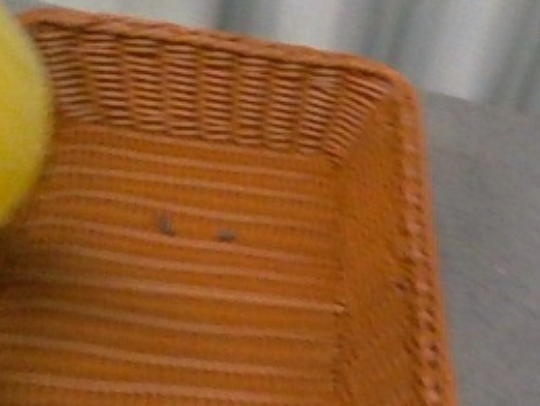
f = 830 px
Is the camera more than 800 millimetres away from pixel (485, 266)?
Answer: No.
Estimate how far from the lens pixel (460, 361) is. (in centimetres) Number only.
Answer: 43.4
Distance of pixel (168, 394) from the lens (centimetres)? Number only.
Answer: 37.7
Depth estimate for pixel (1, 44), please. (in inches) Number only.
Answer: 10.1
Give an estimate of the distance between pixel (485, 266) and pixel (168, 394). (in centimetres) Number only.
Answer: 22.5
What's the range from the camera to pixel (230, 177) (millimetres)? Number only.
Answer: 510
